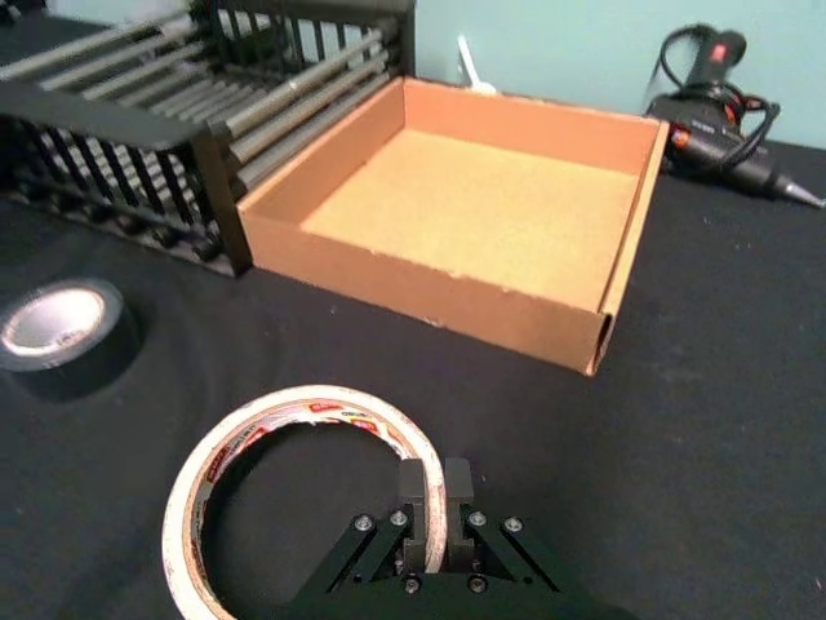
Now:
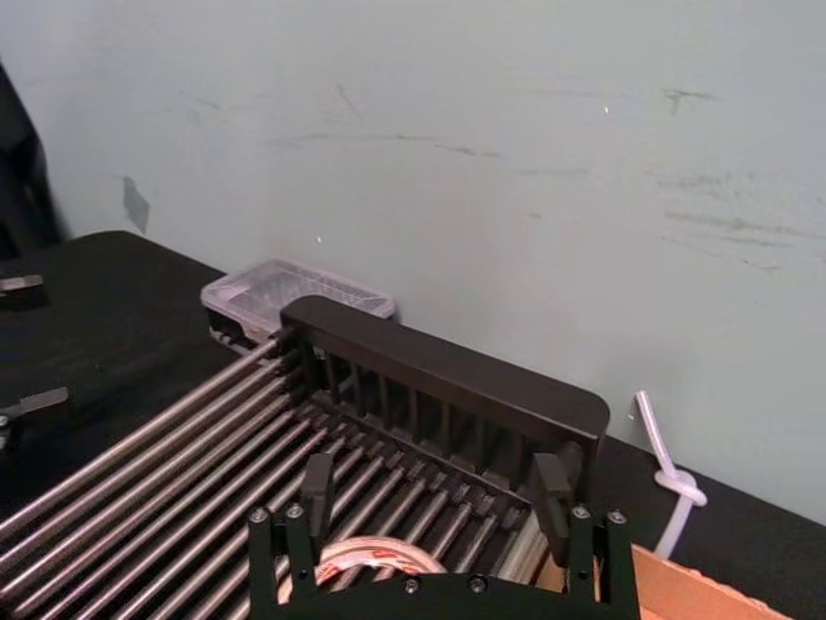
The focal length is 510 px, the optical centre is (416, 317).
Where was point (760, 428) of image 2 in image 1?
[532, 42]
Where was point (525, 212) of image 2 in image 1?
out of view
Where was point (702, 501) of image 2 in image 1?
[495, 94]
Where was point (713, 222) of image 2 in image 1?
out of view
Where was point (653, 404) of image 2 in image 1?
[470, 47]
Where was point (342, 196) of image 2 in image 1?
out of view
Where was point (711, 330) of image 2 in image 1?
out of view
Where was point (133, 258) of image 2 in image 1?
[46, 25]
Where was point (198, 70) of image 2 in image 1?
out of view
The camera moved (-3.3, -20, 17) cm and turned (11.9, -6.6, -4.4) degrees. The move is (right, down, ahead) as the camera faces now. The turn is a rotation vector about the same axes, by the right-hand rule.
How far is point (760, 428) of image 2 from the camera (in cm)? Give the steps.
In image 1: (532, 42)
Lens distortion: small
Without the rotation = (532, 42) rotated by (-11.9, 6.6, 4.4) degrees = (599, 171)
Shift in y = 171 − 428 = -257 px
Pixels from centre = 171 − 317 = -146 px
Depth = (focal length × move down − pixels from centre × move ahead) ÷ shift = (510 × (-20) − (-146) × 17) ÷ (-257) = (-10200 − (-2482)) ÷ (-257) = -7718 ÷ (-257) = 30.0 cm
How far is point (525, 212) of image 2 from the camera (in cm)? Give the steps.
In image 1: out of view, so can't triangulate
Estimated depth ≈ 32.2 cm
